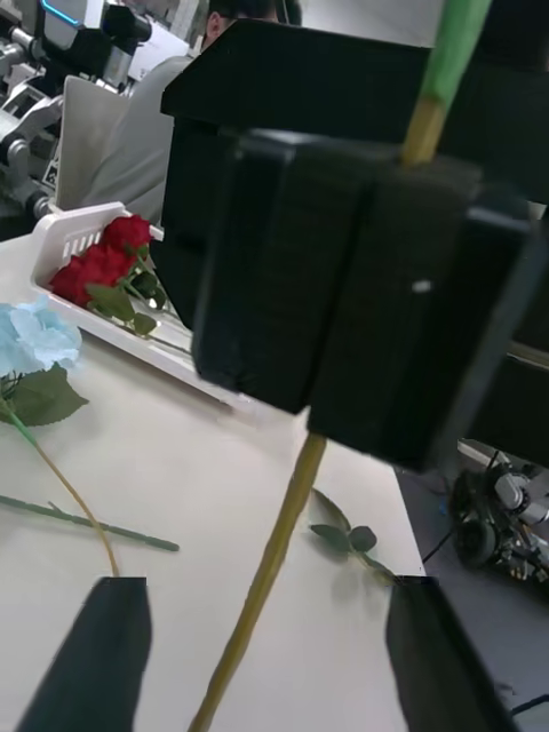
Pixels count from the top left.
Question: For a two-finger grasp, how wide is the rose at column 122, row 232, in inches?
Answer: 2.9

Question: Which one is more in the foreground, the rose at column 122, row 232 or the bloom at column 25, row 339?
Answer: bloom

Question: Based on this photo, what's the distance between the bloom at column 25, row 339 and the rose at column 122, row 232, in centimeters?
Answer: 38.2

